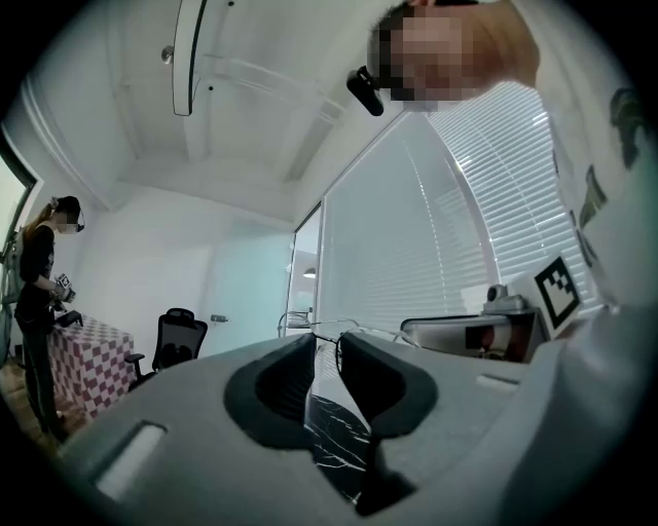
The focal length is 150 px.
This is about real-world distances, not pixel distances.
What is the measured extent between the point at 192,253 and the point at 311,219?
1.44m

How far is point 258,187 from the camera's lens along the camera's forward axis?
2.03 metres

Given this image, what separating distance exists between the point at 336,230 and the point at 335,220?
96 mm

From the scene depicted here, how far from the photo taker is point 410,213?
0.61m

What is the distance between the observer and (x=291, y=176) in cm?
225.7

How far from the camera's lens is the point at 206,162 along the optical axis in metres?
1.67

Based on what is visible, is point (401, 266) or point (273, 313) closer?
point (401, 266)

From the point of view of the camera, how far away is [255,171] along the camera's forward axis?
2.06m

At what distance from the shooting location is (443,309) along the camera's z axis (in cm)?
42.6

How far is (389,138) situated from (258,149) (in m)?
1.84

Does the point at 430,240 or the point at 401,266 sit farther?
the point at 401,266

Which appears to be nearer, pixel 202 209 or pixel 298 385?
pixel 298 385

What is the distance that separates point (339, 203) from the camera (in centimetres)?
115.4

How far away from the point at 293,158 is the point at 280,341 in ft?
7.99

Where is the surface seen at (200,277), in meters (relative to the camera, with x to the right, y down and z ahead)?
(-1.424, 0.194, 1.440)

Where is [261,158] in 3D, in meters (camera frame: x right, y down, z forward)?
(-0.977, -1.486, 1.920)

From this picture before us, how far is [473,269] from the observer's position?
0.37m
